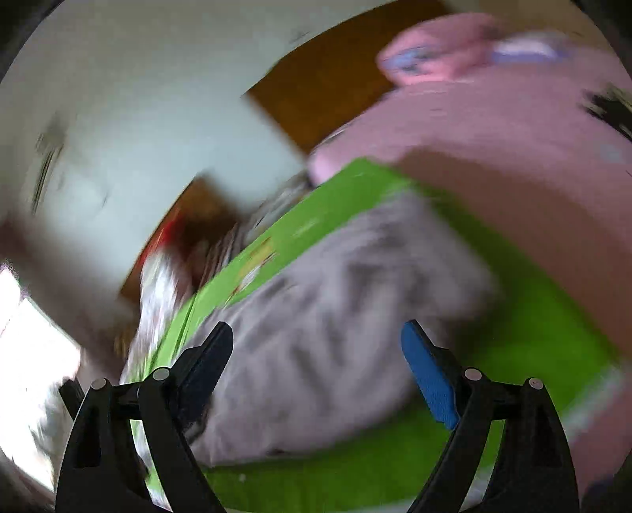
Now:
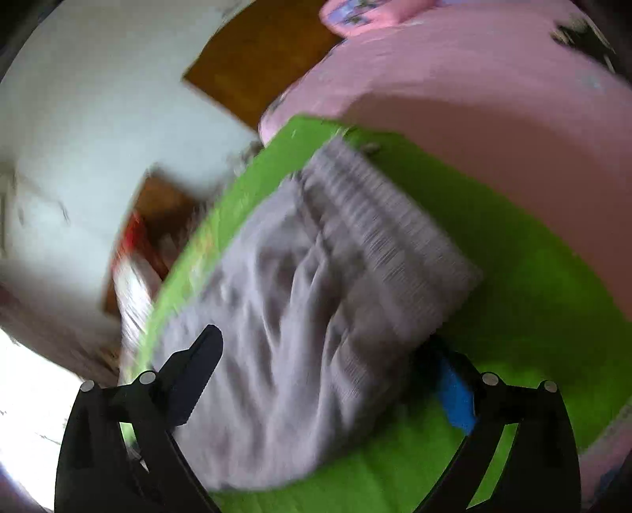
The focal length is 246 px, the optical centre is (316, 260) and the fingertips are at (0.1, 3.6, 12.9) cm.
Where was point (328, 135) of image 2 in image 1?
[390, 181]
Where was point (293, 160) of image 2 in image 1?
[361, 196]
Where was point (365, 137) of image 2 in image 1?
[427, 190]
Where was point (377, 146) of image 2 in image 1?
[439, 199]
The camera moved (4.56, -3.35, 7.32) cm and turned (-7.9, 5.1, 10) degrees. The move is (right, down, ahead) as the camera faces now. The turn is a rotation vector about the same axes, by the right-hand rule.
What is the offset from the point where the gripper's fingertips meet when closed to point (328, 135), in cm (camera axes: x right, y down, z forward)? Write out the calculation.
In image 1: (390, 181)
Lens distortion: too large to triangulate
Estimated depth ≈ 28.0 cm
Right of the camera ≈ 1.5 cm
Down from the camera ≈ -15.8 cm
Offset = (right, down, depth) - fingertips = (1.5, -15.8, 28.0) - (0.1, 3.6, 12.9) = (1.4, -19.4, 15.1) cm
Is that point where the fingertips would close? no
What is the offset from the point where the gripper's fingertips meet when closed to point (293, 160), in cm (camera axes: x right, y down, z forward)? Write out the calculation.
In image 1: (361, 196)
Lens distortion: too large to triangulate
Estimated depth ≈ 31.4 cm
Right of the camera ≈ -3.2 cm
Down from the camera ≈ -13.7 cm
Offset = (right, down, depth) - fingertips = (-3.2, -13.7, 31.4) - (0.1, 3.6, 12.9) = (-3.3, -17.3, 18.5) cm
Is that point where the fingertips would close? no
